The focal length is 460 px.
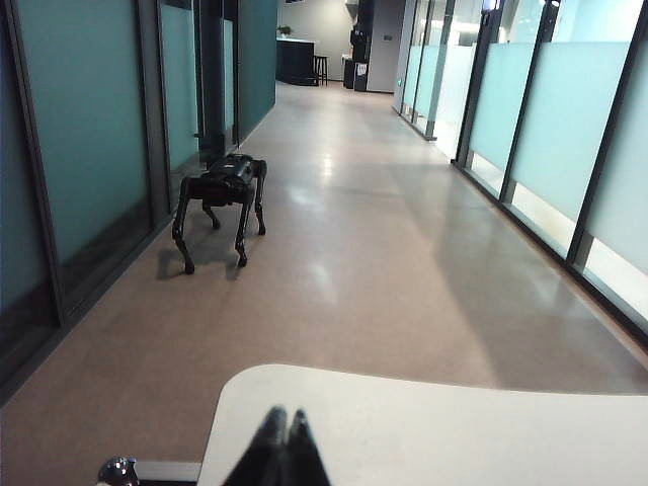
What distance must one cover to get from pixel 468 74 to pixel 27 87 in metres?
3.872

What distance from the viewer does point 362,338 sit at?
5.850 ft

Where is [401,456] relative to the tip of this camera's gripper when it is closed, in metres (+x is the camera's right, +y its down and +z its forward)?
(0.062, 0.124, 0.259)

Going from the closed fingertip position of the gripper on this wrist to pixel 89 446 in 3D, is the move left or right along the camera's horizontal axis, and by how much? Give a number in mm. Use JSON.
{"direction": "left", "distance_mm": 635}

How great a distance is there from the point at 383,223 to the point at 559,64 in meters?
1.385

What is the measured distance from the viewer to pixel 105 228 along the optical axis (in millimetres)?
1929

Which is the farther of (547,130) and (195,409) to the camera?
(547,130)

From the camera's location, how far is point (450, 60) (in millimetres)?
4967

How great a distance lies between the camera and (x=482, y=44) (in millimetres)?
3878

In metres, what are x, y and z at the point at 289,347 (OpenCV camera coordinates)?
(-0.160, 0.381, 1.689)

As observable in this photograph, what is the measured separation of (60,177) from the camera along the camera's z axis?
5.100ft

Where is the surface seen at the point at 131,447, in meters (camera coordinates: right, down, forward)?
(-0.537, 0.540, 1.231)

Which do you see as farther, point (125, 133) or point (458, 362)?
point (125, 133)

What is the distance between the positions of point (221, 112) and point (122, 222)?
1890mm

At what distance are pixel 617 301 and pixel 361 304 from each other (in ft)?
3.862

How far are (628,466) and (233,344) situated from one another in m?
1.459

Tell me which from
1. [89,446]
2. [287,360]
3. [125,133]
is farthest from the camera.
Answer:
[125,133]

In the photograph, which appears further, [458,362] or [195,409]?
[458,362]

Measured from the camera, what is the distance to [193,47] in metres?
2.933

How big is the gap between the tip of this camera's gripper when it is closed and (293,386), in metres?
0.332

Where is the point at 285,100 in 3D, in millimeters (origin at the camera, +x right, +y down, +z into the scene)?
(-727, -2192, 7020)

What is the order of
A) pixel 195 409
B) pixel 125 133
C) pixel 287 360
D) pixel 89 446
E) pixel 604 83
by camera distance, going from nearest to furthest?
1. pixel 89 446
2. pixel 195 409
3. pixel 287 360
4. pixel 125 133
5. pixel 604 83

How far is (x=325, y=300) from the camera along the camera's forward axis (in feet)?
6.650

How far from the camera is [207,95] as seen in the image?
3320mm

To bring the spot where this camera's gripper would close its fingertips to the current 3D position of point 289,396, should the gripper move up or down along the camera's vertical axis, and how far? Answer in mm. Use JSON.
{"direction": "down", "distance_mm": 95}

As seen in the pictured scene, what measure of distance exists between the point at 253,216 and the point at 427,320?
141.5 cm

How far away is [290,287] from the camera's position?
210.9 centimetres
